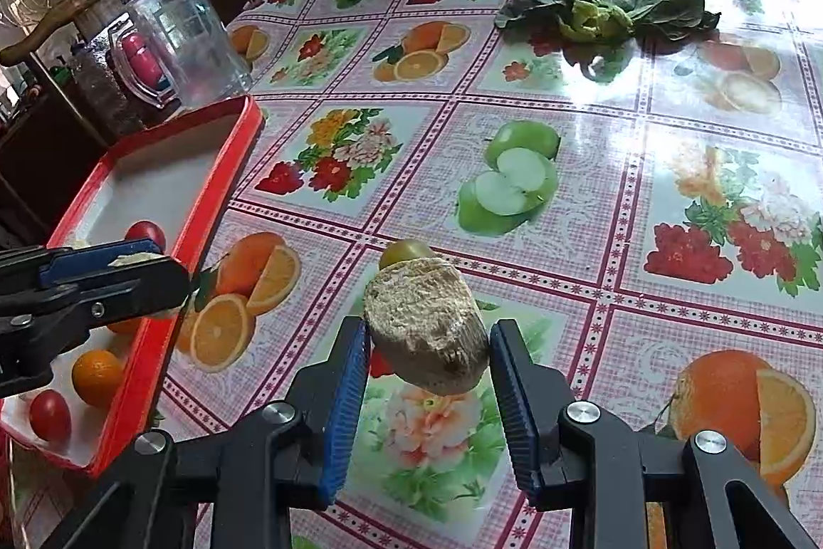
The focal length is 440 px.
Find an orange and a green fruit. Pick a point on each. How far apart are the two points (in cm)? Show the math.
Orange: at (282, 271), depth ≈ 23.0 cm
Green fruit: at (520, 133), depth ≈ 25.3 cm
Offset across the image ≈ 15.6 cm
Depth offset = 25.3 − 23.0 = 2.3 cm
Distance = √(offset across the image² + depth offset²) = √(15.6² + 2.3²) = 15.8 cm
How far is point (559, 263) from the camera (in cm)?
18.8
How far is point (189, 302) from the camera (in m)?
0.23
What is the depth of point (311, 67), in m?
0.40
